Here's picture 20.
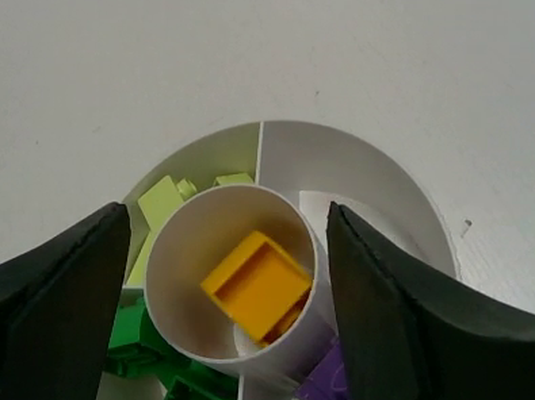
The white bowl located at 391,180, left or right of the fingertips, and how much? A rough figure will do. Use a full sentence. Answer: The left/right displacement of the white bowl located at 391,180 relative to the tool tip is 6 centimeters to the right.
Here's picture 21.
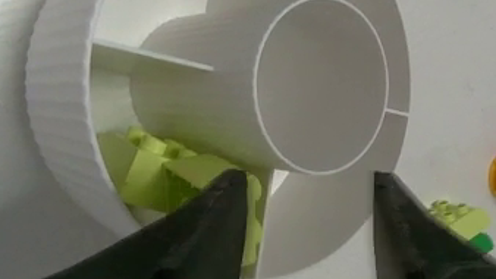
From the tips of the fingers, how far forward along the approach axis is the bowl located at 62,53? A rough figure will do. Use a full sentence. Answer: Depth-wise, along the approach, the bowl located at 62,53 lies in front of the fingers by 5 centimeters.
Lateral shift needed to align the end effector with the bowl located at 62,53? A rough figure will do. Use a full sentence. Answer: The side-to-side move that centers the gripper on the bowl located at 62,53 is 8 centimeters to the left.
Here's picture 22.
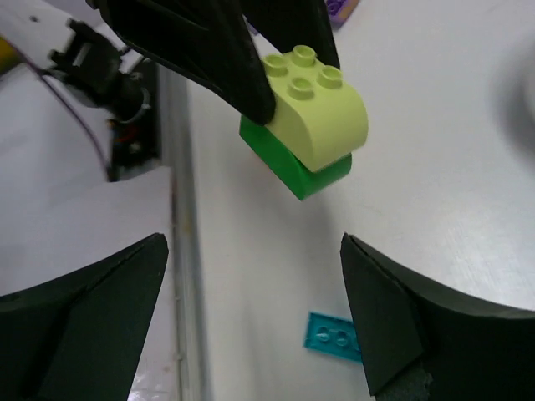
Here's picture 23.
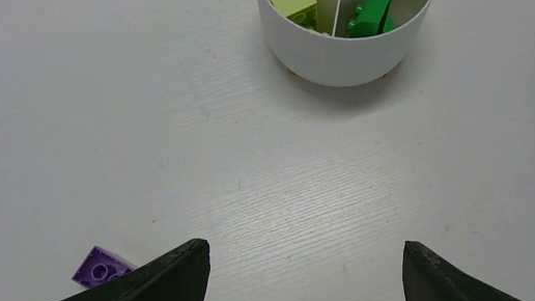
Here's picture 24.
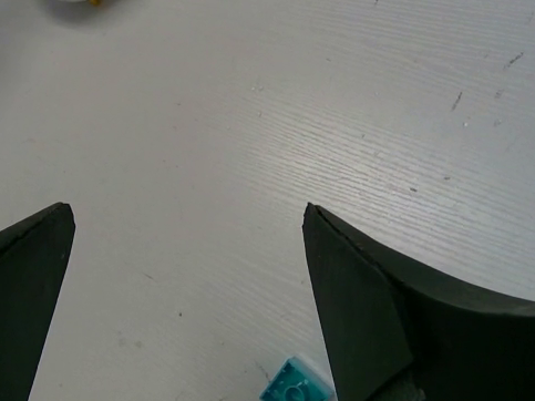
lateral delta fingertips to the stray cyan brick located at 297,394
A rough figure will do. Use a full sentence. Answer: Taken left-right from the claw, the stray cyan brick located at 297,394 is located 6 centimeters to the right.
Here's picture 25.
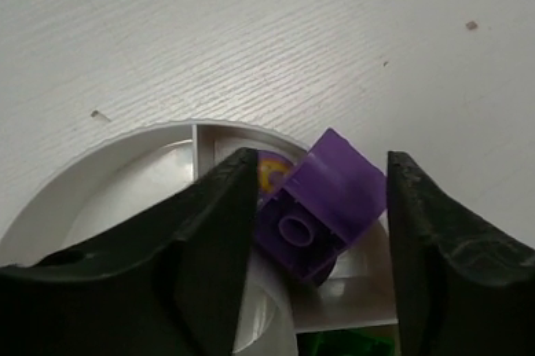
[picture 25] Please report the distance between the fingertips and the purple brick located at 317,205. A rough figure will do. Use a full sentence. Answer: The distance separating the purple brick located at 317,205 from the fingertips is 3 centimeters.
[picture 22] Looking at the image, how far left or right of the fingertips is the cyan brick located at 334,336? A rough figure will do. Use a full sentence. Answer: The TCP must translate sideways to align with the cyan brick located at 334,336, by 6 centimeters to the right.
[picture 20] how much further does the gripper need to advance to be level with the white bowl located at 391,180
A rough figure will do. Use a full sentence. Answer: The approach depth from the fingertips to the white bowl located at 391,180 is about 4 centimeters.
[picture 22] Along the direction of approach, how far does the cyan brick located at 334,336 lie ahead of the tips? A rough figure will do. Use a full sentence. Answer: Measured along the approach axis, the fingertips are short of the cyan brick located at 334,336 by 1 centimeter.
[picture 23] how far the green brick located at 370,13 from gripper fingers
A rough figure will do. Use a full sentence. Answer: Measured from the fingertips, the green brick located at 370,13 is 22 centimeters away.
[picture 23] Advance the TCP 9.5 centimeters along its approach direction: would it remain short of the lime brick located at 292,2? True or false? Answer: True.
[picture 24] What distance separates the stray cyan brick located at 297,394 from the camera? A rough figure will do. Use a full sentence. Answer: The depth of the stray cyan brick located at 297,394 is 27 centimeters.
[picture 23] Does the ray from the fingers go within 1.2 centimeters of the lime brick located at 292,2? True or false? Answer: False.
